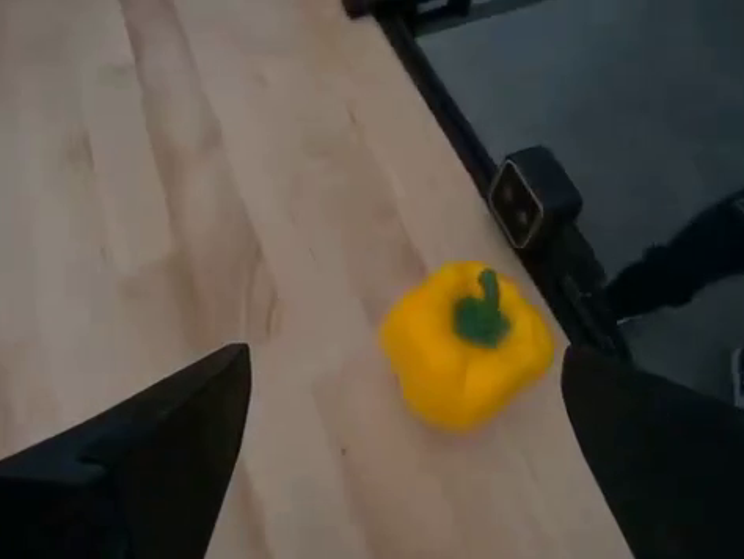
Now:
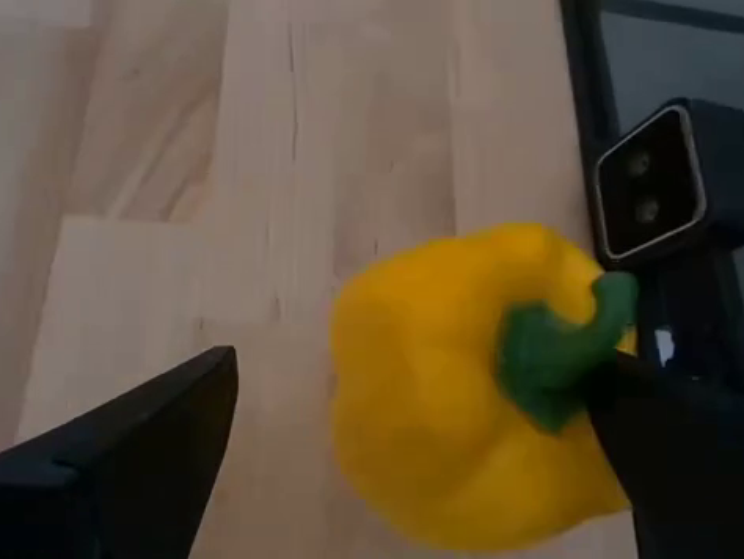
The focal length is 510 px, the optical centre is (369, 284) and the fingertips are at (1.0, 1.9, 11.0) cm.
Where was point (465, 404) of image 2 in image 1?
[450, 357]
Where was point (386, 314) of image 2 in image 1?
[406, 334]
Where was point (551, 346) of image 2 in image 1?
[478, 312]
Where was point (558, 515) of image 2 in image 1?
[511, 384]
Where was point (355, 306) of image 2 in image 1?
[390, 332]
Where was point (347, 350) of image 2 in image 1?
[395, 354]
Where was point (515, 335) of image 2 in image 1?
[462, 315]
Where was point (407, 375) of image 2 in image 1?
[423, 355]
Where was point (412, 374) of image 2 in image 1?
[424, 353]
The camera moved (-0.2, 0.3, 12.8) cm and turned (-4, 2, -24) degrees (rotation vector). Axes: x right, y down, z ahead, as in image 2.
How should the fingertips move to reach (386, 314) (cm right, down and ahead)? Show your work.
In image 1: (406, 334)
Lens distortion: small, but the parallax is too slight for a reliable depth
Depth by eye ≈ 10.4 cm
Right of the camera = (x − centre x) × depth / focal length = (386 − 369) × 10.4 / 510 = 0.3 cm
Down from the camera = (y − centre y) × depth / focal length = (314 − 284) × 10.4 / 510 = 0.6 cm
Offset = (right, down, depth) − fingertips = (0.3, 0.6, 10.4) − (1.0, 1.9, 11.0) = (-0.7, -1.3, -0.6) cm
Between the fingers? maybe
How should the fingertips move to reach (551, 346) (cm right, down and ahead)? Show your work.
In image 1: (478, 312)
Lens distortion: small
Corrected for the turn = (478, 312) rotated by (4, -2, 24) degrees = (446, 315)
Disparity in x = 446 − 551 = -105 px
Pixels from centre = 446 − 369 = 77 px
Depth = (focal length × move right − pixels from centre × move ahead) / disparity = (510 × (-0.2) − 77 × 12.8) / (-105) = (-102 − 985.6) / (-105) = -1087.6 / (-105) = 10.4 cm
Right of the camera = (x − centre x) × depth / focal length = (551 − 369) × 10.4 / 510 = 3.7 cm
Down from the camera = (y − centre y) × depth / focal length = (346 − 284) × 10.4 / 510 = 1.3 cm
Offset = (right, down, depth) − fingertips = (3.7, 1.3, 10.4) − (1.0, 1.9, 11.0) = (2.7, -0.6, -0.6) cm
Between the fingers? maybe
